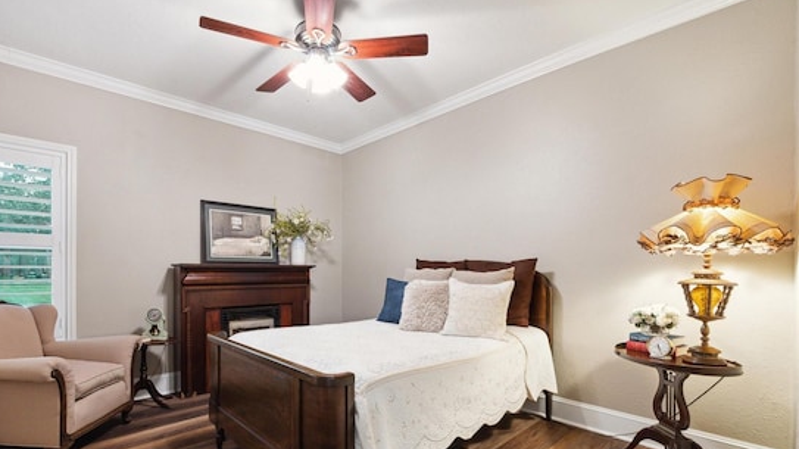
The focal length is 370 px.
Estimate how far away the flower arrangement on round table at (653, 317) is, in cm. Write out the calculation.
Edges: (628, 318), (679, 318)
True span ≈ 28.9 cm
Span in the image = 679 − 628 = 51 px
Depth = focal length × true span / span in the image = 370 × 28.9 / 51 = 209.7 cm
